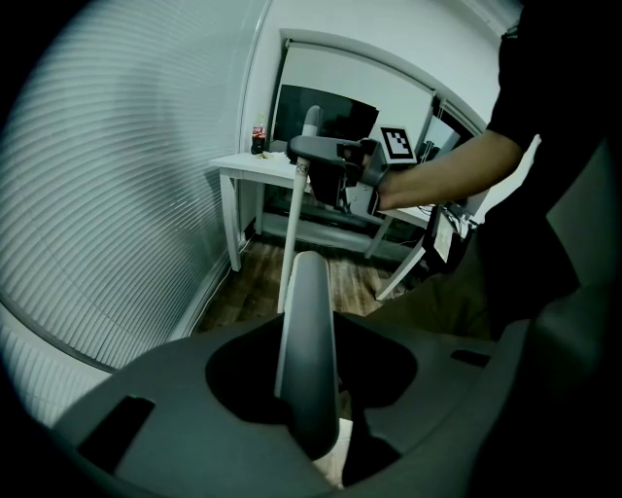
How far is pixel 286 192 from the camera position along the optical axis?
5.637ft

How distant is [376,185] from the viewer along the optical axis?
7.63 inches

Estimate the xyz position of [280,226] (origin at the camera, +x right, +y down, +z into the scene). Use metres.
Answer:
(-0.268, -0.189, 1.378)

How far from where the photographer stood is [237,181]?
0.870 m

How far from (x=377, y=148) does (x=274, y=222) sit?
4.185 feet

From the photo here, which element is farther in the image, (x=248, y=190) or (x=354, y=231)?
(x=354, y=231)

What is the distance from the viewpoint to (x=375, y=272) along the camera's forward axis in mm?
1307

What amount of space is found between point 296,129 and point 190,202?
74.8 centimetres

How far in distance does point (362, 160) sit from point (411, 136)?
1354mm

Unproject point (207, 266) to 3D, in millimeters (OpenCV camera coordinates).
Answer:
(-622, 131, 795)

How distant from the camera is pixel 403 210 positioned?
0.616 m

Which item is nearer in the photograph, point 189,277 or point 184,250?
point 184,250

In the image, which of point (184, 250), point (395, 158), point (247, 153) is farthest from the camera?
point (247, 153)

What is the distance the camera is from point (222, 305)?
76.0cm

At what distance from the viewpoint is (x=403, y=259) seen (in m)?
1.529

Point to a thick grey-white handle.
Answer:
[305, 331]

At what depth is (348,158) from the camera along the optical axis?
186mm

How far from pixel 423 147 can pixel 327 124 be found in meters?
1.013
